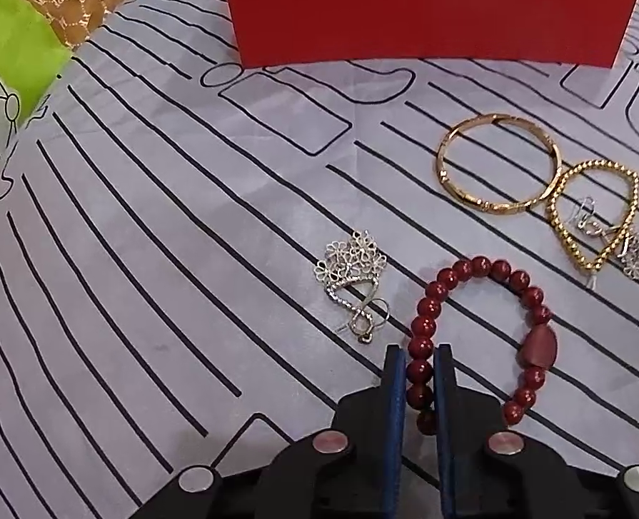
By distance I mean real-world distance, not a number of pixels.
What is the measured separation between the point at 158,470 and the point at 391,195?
0.456 feet

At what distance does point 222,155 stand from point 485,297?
0.133m

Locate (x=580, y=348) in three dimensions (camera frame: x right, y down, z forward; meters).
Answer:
(0.091, 0.033, 0.134)

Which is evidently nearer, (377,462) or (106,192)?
(377,462)

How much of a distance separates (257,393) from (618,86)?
0.252 meters

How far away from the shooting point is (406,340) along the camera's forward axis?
0.147m

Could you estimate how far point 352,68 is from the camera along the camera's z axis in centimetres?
22.4

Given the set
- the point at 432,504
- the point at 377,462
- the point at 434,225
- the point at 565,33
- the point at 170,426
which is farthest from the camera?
the point at 565,33

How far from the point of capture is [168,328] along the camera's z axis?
0.160 metres

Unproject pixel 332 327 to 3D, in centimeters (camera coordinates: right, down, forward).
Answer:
(0.4, 2.4, 15.2)

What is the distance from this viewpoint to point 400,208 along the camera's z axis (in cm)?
17.4

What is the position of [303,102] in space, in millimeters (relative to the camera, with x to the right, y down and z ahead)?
(-10, -79, 213)

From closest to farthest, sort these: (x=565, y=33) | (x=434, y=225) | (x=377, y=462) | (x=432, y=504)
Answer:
(x=377, y=462) → (x=432, y=504) → (x=434, y=225) → (x=565, y=33)

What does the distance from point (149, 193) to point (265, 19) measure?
0.107 m

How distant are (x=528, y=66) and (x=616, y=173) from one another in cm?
8.5

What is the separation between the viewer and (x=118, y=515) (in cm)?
12.4

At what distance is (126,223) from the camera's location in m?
0.188

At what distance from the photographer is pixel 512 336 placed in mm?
141

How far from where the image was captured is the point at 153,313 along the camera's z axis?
0.164m

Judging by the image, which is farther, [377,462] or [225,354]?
[225,354]

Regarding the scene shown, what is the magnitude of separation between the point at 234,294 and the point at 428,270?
0.241 feet

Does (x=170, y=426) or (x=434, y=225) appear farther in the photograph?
(x=434, y=225)

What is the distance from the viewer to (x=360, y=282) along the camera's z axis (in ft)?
0.525
